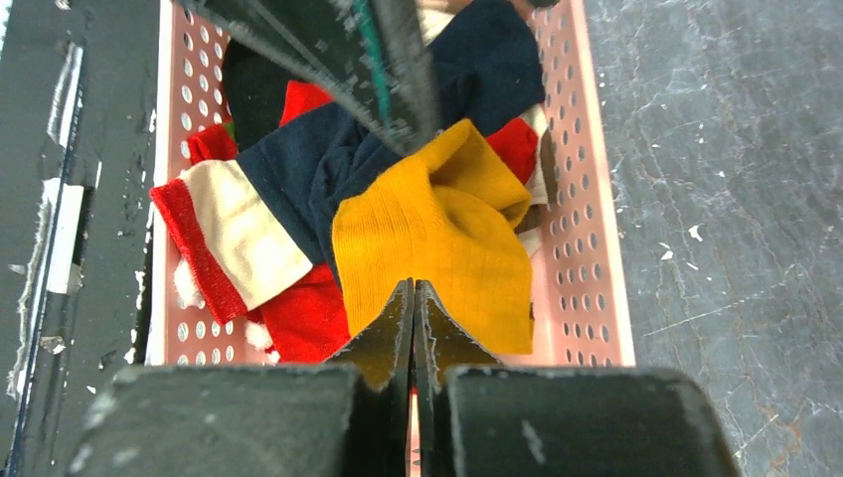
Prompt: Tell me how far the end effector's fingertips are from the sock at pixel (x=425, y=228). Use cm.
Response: The sock at pixel (x=425, y=228) is 3 centimetres away.

